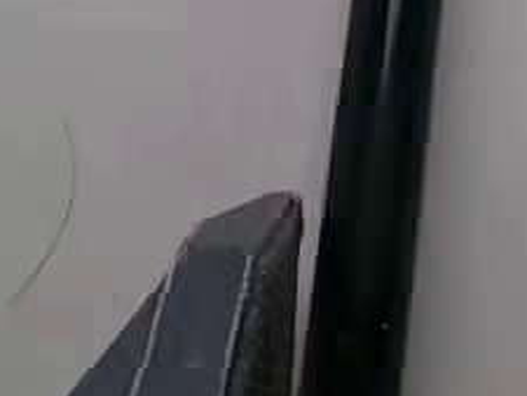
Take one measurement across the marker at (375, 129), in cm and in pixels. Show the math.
True size ≈ 1.1 cm
Endpoints: (334, 125), (427, 135)
Apparent size = √((427 - 334)² + (135 - 125)²) = 94 px
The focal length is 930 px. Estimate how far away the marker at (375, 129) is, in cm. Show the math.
Distance from the camera = focal length × true size / apparent size = 930 × 1.1 / 94 = 10.9 cm
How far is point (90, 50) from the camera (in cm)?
12.0
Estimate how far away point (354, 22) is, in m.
0.118
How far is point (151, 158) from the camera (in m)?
0.116
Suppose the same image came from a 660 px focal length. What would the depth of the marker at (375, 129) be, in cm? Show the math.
Distance from the camera = focal length × true size / apparent size = 660 × 1.1 / 94 = 7.7 cm
